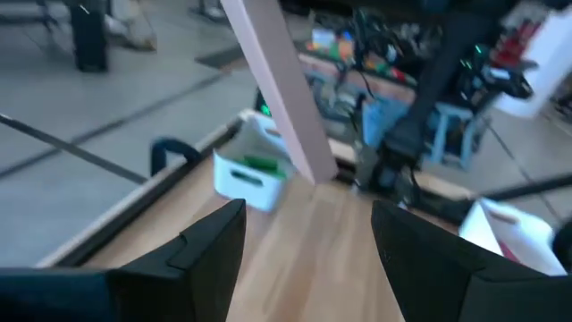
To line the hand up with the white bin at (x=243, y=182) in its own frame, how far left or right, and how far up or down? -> Left: 87mm, down: 145mm
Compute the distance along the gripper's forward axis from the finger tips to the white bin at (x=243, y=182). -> About 359mm
